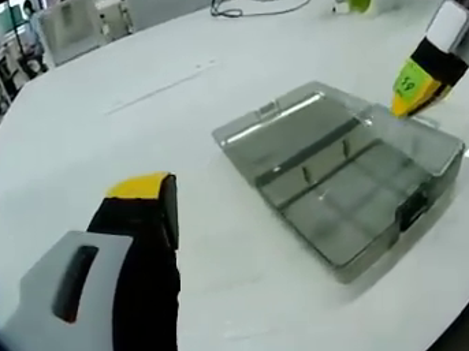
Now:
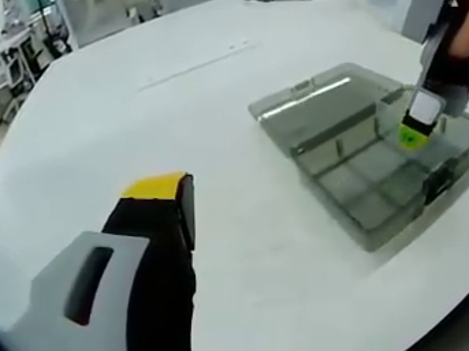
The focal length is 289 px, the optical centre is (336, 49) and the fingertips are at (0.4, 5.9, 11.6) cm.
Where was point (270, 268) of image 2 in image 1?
[241, 304]
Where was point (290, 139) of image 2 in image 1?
[255, 168]
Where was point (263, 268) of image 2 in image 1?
[234, 303]
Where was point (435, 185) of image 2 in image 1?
[409, 212]
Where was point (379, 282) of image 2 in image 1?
[353, 317]
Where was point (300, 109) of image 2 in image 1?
[266, 133]
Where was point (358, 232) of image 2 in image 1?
[329, 268]
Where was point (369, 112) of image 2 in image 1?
[338, 134]
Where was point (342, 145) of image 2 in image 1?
[309, 172]
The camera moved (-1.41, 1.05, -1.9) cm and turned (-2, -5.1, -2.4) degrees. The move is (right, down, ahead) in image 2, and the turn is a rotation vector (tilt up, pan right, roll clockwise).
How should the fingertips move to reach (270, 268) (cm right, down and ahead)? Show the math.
Match in image 1: (241, 304)
Lens distortion: too large to triangulate
Depth ~ 18.2 cm
Right of the camera ~ -5.5 cm
Down from the camera ~ 18.1 cm
Offset = (right, down, depth) - fingertips = (-5.5, 18.1, 18.2) - (0.4, 5.9, 11.6) = (-5.9, 12.2, 6.6) cm
Would closing now pinch that exact spot? no
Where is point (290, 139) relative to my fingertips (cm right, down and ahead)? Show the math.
Match in image 1: (255, 168)
Lens distortion: too large to triangulate
Depth ~ 29.1 cm
Right of the camera ~ -4.9 cm
Down from the camera ~ 9.6 cm
Offset = (right, down, depth) - fingertips = (-4.9, 9.6, 29.1) - (0.4, 5.9, 11.6) = (-5.3, 3.7, 17.5) cm
Would closing now pinch that exact spot? no
